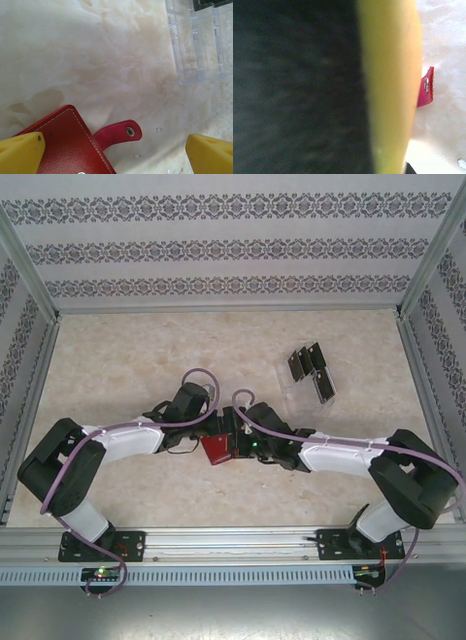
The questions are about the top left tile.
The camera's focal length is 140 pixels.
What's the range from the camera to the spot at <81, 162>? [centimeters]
Approx. 12.0 centimeters.
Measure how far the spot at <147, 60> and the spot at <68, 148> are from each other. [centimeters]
Approx. 14.4 centimeters.
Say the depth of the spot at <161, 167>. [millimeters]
Approx. 209 millimeters.
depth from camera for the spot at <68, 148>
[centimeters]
Approx. 11.6 centimeters.
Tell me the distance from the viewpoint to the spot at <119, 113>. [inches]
Approx. 6.5 inches.
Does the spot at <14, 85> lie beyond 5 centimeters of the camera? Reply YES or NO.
YES.
